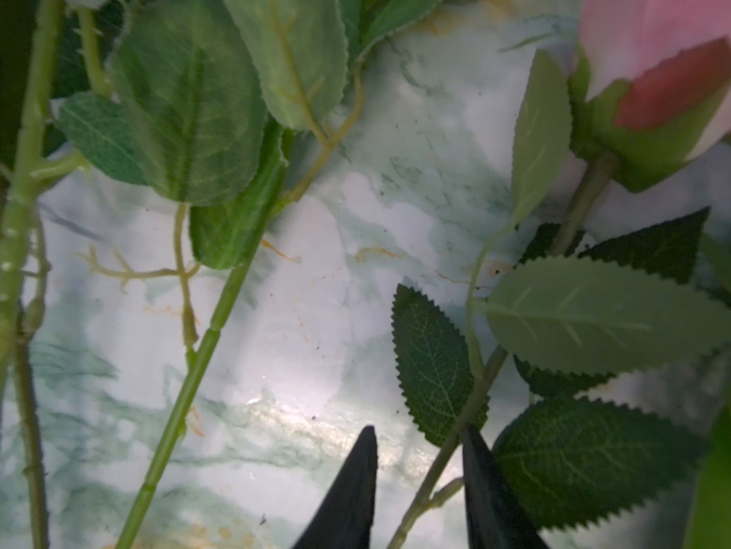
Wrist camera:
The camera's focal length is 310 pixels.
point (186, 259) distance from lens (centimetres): 13
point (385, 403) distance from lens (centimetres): 12
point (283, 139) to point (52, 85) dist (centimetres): 7
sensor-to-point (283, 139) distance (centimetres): 10
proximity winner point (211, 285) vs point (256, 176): point (256, 176)
